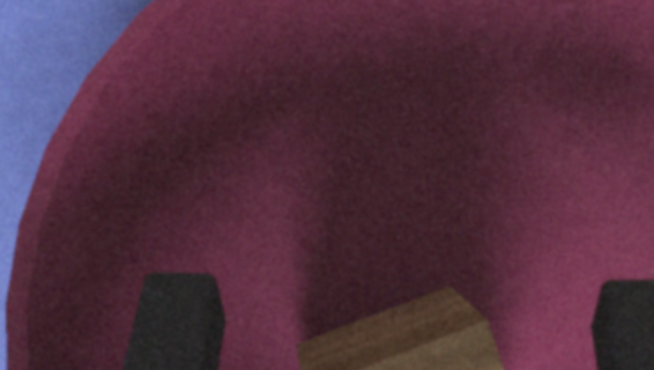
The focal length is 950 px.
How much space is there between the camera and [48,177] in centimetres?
14.0

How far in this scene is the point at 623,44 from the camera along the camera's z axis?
161 millimetres

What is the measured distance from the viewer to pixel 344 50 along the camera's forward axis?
0.166 metres

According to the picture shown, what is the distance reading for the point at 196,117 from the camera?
0.523 ft

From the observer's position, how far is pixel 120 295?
159 mm

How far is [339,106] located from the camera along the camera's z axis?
0.565 feet

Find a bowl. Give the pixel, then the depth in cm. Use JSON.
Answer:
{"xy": [438, 162], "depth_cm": 17.5}

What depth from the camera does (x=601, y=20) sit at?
0.159 metres

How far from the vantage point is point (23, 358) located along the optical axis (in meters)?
0.142
